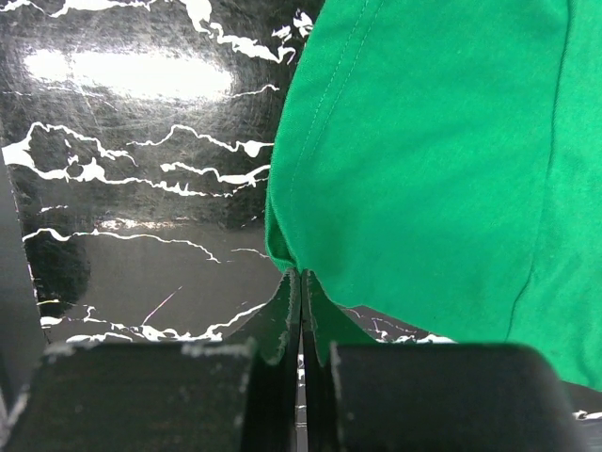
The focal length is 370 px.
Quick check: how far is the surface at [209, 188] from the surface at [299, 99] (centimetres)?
Approximately 5.7 cm
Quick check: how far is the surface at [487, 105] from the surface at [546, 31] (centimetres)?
Approximately 3.6 cm
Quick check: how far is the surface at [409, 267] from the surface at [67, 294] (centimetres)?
Approximately 17.4 cm
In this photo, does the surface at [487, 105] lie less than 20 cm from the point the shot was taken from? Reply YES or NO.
YES
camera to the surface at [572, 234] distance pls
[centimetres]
Approximately 19.7 cm
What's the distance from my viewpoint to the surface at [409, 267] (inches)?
Approximately 7.6 in
